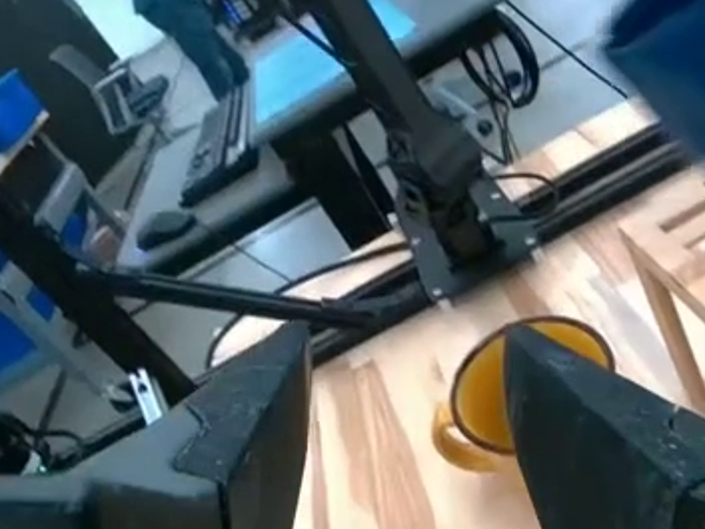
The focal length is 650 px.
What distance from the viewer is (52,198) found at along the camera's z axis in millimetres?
3156

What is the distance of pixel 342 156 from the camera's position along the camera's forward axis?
1007 mm

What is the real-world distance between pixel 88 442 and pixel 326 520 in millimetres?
407

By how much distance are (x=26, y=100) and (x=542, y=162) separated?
2.746 metres

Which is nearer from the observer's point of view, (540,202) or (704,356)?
(704,356)

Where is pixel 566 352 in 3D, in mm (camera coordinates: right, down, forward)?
(30, 12, 92)

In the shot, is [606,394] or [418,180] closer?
[606,394]

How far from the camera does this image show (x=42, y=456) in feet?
2.672

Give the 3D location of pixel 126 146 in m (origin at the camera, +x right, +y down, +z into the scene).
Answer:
(-1.714, -0.896, 4.853)

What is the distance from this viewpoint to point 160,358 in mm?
703

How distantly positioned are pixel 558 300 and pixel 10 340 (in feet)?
8.764

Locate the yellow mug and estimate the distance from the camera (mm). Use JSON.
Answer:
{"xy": [486, 382], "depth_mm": 472}

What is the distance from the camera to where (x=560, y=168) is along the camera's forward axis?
77.3 cm

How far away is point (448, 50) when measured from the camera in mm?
970

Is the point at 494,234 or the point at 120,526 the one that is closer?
the point at 120,526

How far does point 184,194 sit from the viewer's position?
3.732 feet

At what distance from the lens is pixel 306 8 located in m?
0.576

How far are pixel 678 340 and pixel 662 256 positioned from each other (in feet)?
0.330
